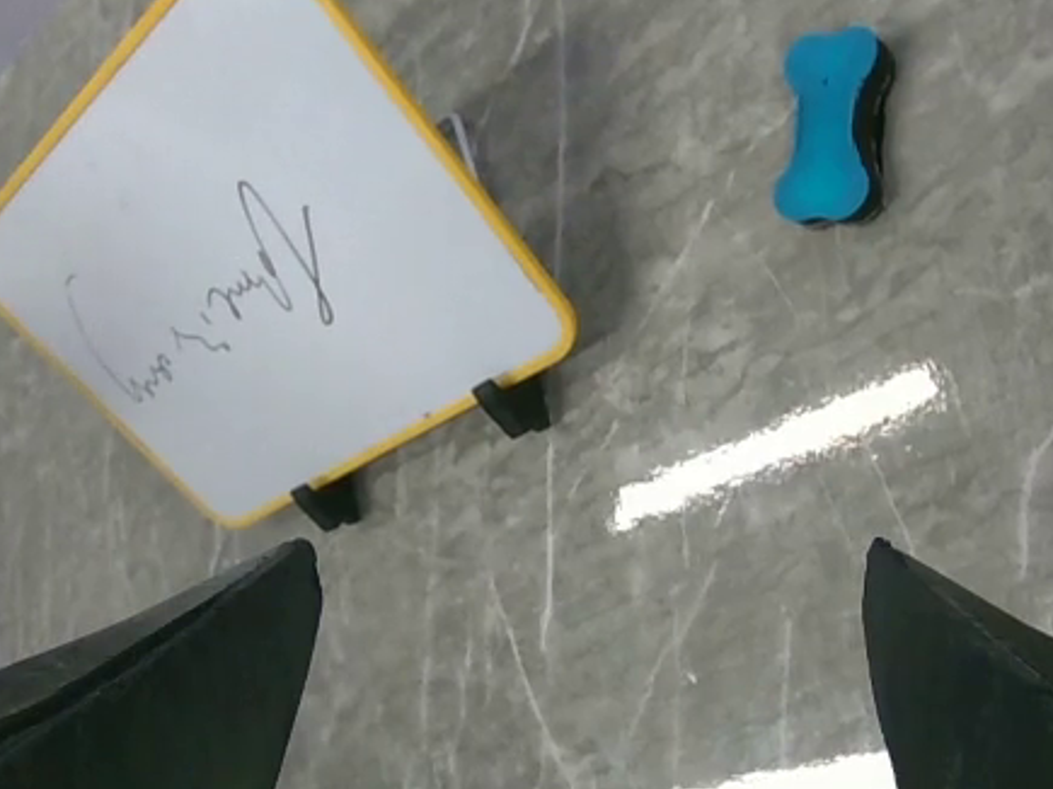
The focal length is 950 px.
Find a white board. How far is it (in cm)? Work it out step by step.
Pixel: (252, 252)
Opposite edges: (99, 71), (389, 447)
Span in pixels = sqrt((389 - 99)**2 + (447 - 71)**2) = 475 px
Actual span ~ 20.9 cm
Distance = focal length * actual span / span in pixels = 950 * 20.9 / 475 = 41.8 cm
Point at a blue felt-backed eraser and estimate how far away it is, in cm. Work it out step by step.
Pixel: (838, 76)
Opposite edges: (828, 223), (842, 30)
Span in pixels = sqrt((842 - 828)**2 + (223 - 30)**2) = 194 px
Actual span ~ 7.3 cm
Distance = focal length * actual span / span in pixels = 950 * 7.3 / 194 = 35.7 cm
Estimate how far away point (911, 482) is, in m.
0.360
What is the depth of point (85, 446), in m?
0.721
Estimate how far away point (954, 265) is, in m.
0.350
